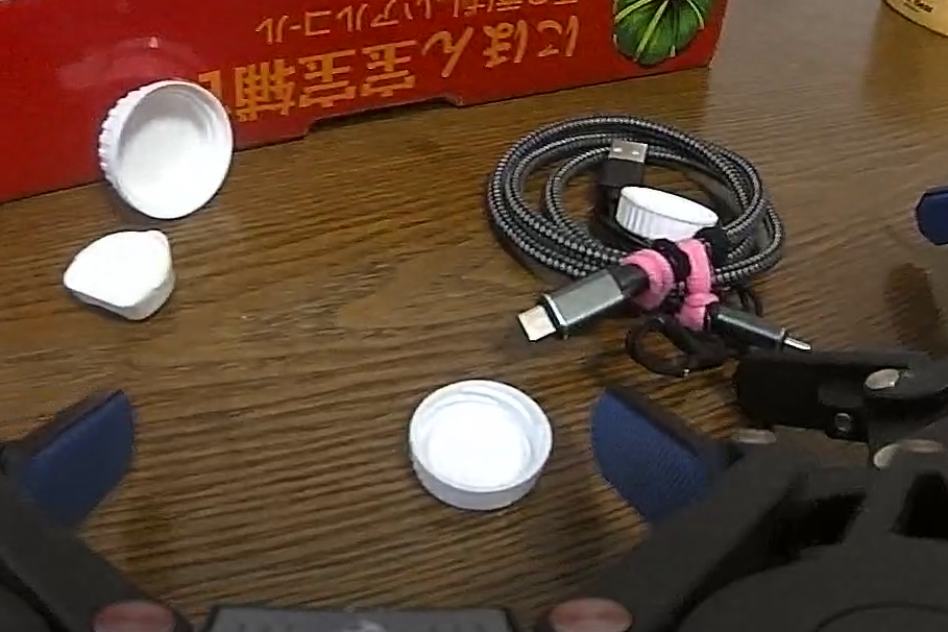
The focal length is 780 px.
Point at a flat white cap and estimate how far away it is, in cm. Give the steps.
Location: (482, 442)
Edge pixels: (408, 445), (553, 445)
Span in pixels = 553 - 408 = 145 px
Physical span ≈ 3.0 cm
Distance = focal length · physical span / span in pixels = 780 · 3.0 / 145 = 16.1 cm
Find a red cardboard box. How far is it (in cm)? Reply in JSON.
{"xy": [310, 67], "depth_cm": 25.3}
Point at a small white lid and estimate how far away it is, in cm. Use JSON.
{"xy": [120, 274], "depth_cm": 19.5}
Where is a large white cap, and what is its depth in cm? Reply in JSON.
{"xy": [167, 150], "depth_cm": 23.2}
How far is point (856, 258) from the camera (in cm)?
21.6
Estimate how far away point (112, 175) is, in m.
0.216
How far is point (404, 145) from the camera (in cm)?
26.9
